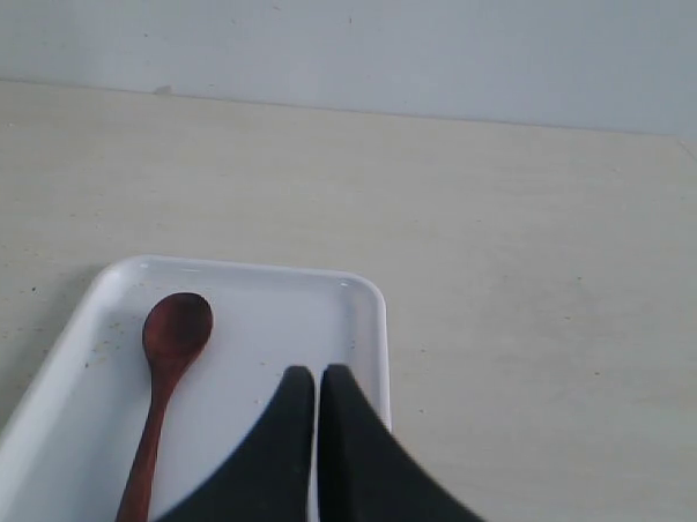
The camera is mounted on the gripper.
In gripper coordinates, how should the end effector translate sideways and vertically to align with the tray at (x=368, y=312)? 3.4 centimeters to the right and 10.9 centimeters down
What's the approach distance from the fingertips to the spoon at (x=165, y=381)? 18.2 centimeters
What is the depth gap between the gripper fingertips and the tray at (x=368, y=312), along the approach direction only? 26.4 centimeters
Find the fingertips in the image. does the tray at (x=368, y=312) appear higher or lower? higher
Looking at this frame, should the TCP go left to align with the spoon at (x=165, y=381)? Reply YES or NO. YES
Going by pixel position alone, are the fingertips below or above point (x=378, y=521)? above
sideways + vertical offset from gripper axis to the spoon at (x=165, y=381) 8.9 centimeters to the left and 11.2 centimeters down
